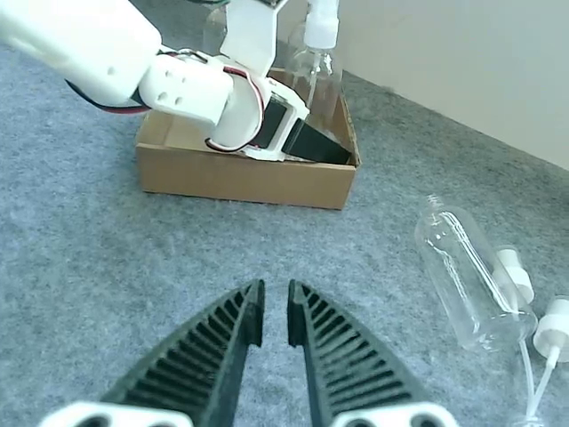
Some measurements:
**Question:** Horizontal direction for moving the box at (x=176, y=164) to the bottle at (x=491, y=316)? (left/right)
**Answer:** Right.

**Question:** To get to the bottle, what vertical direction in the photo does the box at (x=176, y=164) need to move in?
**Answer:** Down.

